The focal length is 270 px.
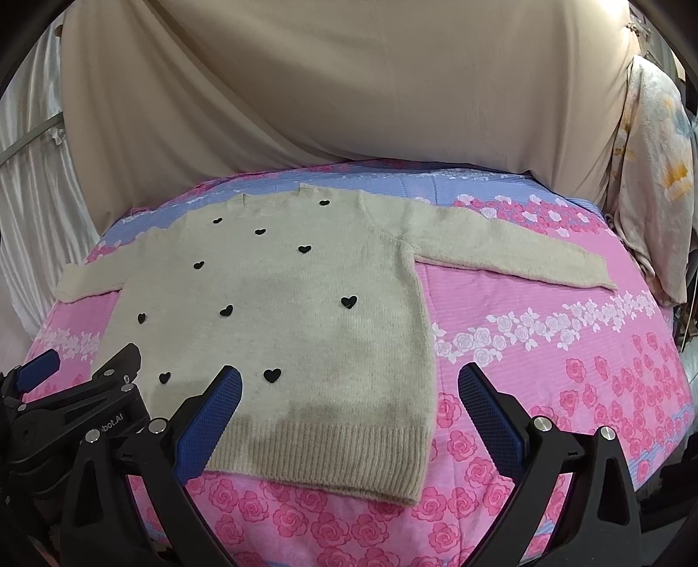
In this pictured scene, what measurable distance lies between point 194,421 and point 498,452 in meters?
0.102

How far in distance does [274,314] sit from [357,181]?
0.374 meters

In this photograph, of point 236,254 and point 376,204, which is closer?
point 236,254

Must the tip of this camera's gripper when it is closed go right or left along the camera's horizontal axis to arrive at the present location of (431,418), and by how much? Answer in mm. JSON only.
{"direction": "right", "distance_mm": 75}

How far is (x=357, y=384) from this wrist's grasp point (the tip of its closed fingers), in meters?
0.148

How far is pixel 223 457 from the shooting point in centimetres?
21.2

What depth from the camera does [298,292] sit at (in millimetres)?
353

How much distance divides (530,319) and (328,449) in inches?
11.86

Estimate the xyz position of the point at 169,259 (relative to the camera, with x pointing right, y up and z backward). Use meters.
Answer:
(-0.341, 0.065, -0.424)

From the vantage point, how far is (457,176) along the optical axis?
58.2 centimetres

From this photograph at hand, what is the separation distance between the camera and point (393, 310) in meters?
0.324

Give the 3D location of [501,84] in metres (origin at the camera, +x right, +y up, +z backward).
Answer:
(0.313, 0.434, -0.367)

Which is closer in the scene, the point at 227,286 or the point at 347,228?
the point at 227,286

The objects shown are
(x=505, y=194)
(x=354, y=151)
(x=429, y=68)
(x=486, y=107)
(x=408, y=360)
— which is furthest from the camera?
(x=354, y=151)

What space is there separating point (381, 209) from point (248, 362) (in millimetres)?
348

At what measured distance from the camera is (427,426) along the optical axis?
221mm

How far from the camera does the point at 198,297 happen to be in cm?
35.7

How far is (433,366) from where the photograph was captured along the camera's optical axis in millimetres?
260

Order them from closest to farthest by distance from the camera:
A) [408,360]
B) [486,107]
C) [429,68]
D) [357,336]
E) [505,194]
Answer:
[408,360] < [357,336] < [429,68] < [486,107] < [505,194]

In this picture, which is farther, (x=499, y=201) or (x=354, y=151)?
(x=354, y=151)

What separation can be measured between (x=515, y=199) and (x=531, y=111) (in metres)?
0.223

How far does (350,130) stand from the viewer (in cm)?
53.0

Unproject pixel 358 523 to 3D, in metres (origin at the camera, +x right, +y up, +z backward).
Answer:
(0.007, -0.205, -0.176)

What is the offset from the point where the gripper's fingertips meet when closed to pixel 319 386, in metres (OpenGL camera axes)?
(-0.033, -0.059, -0.136)

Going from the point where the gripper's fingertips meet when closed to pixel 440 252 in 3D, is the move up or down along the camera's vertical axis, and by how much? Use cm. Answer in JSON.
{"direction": "up", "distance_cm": 9.7}

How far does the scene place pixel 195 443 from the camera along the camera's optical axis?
2.63 inches

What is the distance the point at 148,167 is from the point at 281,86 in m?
0.482
